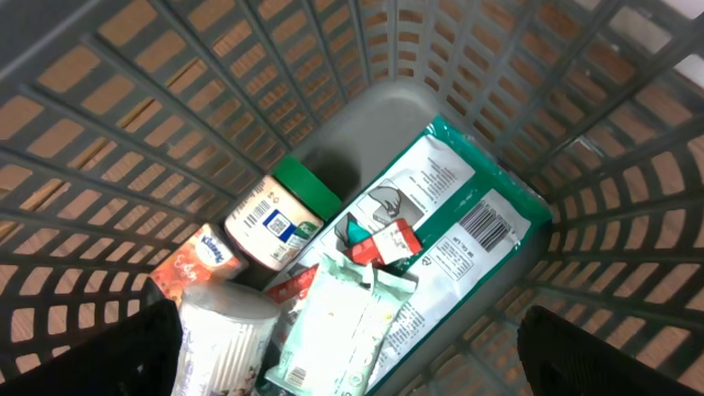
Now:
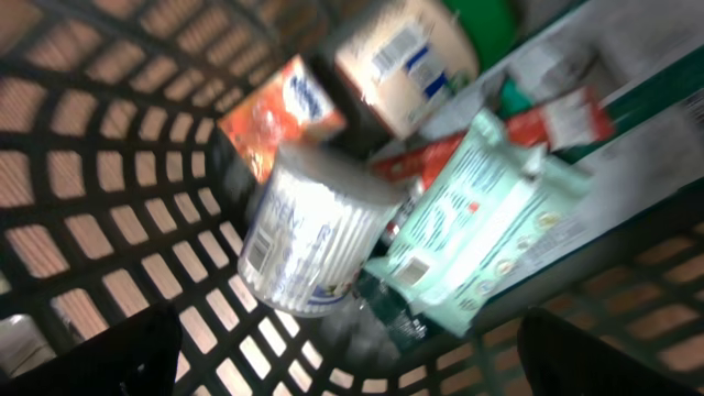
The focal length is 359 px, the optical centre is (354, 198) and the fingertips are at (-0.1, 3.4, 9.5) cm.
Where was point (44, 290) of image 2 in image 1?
out of view
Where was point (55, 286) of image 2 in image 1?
out of view
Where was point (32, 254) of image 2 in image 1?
out of view
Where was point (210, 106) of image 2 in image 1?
[143, 264]
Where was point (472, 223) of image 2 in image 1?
[331, 325]
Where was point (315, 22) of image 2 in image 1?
[215, 200]
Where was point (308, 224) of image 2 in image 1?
[201, 341]
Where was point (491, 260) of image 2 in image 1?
[353, 354]
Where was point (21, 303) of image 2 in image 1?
out of view
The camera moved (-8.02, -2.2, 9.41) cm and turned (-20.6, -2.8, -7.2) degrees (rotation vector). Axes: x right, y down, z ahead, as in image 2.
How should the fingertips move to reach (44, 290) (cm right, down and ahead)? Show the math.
Match in image 1: out of view, so can't triangulate
Depth: about 14.3 cm
Right of the camera: about -12.6 cm
Down from the camera: about 3.7 cm
From the fingertips = (right, down, depth) - fingertips = (-12.6, 3.7, 14.3) - (-0.1, 3.4, 9.5) = (-12.5, 0.3, 4.8) cm
Between the fingers? no
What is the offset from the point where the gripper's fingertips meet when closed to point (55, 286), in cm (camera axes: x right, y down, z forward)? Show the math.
Match in image 1: out of view, so can't triangulate
Depth: about 14.8 cm
Right of the camera: about -12.5 cm
Down from the camera: about 3.7 cm
From the fingertips = (right, down, depth) - fingertips = (-12.5, 3.7, 14.8) - (-0.1, 3.4, 9.5) = (-12.4, 0.3, 5.3) cm
Between the fingers? no
